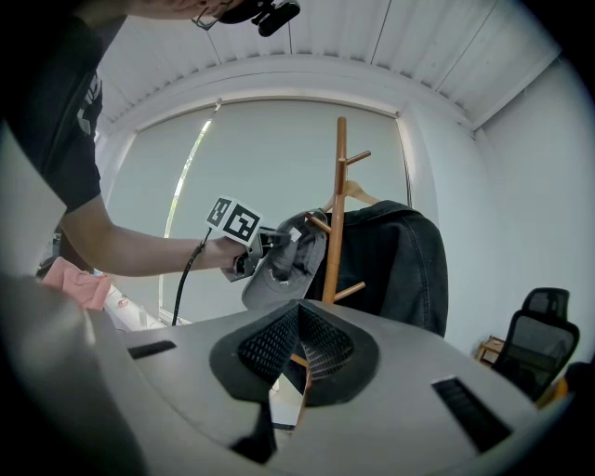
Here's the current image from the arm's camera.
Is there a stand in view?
Yes.
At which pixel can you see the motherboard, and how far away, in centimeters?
Motherboard not visible.
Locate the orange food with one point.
No orange food in this image.
